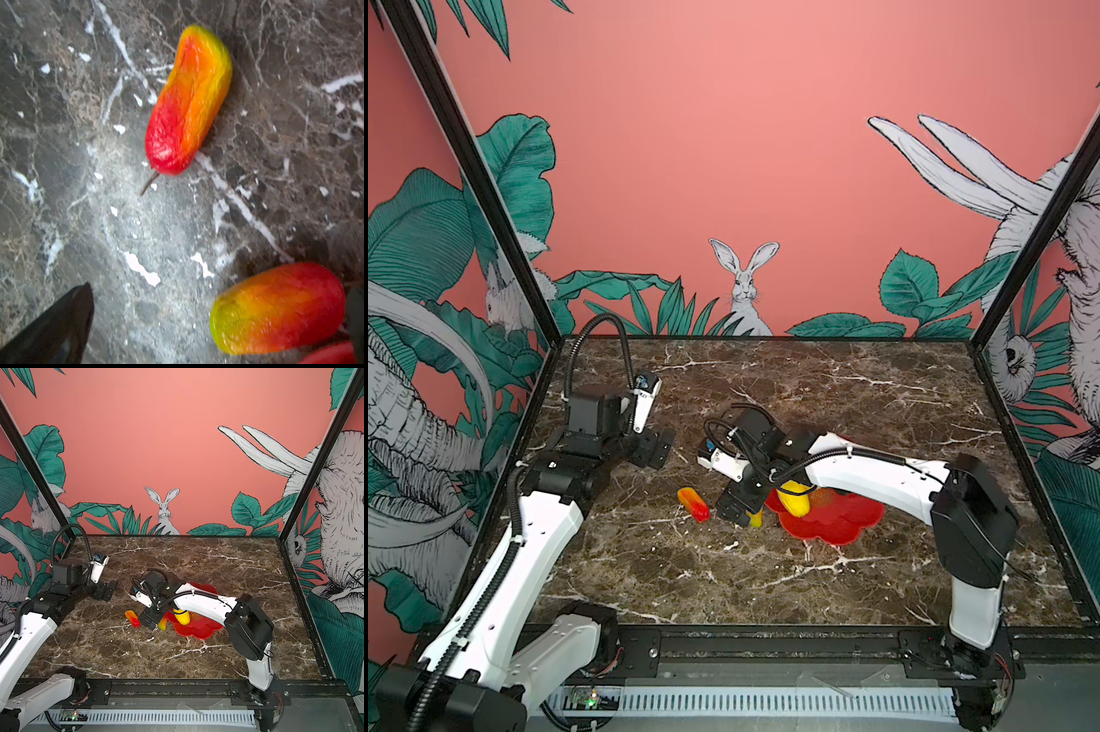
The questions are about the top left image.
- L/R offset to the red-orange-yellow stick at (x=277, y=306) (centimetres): right 3.3
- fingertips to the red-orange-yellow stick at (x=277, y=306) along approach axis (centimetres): 2.8
